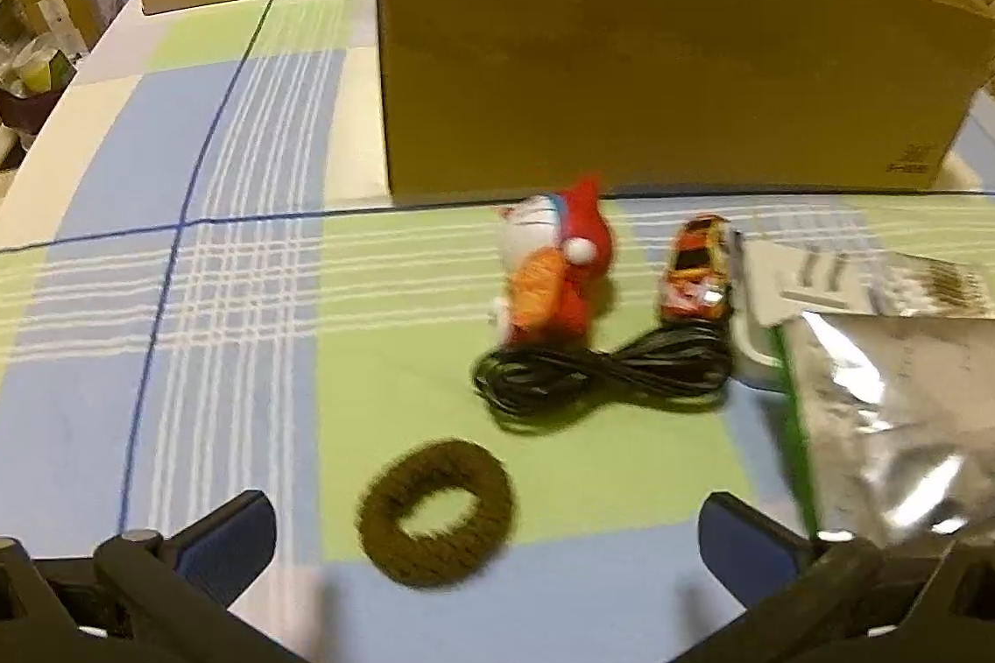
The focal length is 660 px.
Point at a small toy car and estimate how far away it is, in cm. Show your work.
Position in the image: (694, 292)
Opposite edges: (667, 268), (729, 268)
Apparent size = 729 - 667 = 62 px
True size ≈ 2.5 cm
Distance = focal length × true size / apparent size = 660 × 2.5 / 62 = 26.6 cm
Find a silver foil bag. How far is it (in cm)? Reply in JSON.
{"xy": [927, 426], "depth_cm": 18.0}
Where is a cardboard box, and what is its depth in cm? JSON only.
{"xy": [640, 26], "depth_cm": 24.5}
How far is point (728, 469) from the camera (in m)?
0.222
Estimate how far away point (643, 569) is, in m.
0.196
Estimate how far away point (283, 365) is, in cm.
24.4
